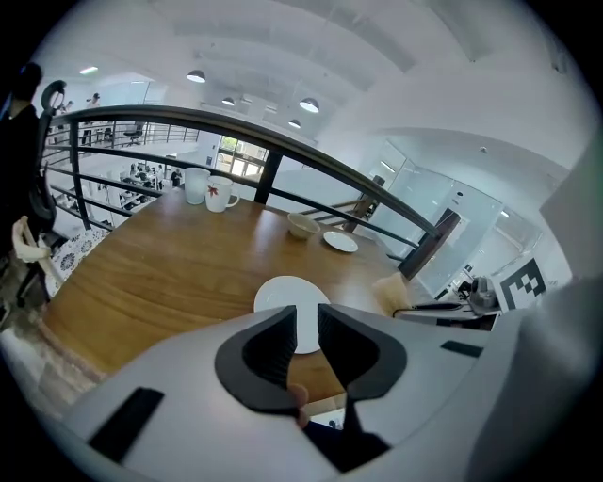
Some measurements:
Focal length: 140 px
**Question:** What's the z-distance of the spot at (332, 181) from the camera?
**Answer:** About 83.5 inches.

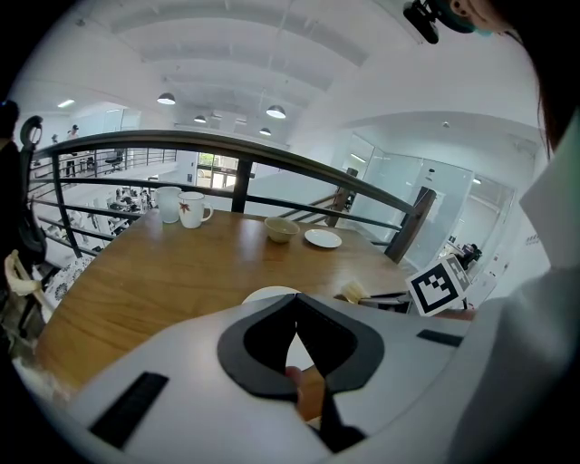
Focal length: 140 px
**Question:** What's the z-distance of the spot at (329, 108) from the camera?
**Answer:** About 102.3 inches.

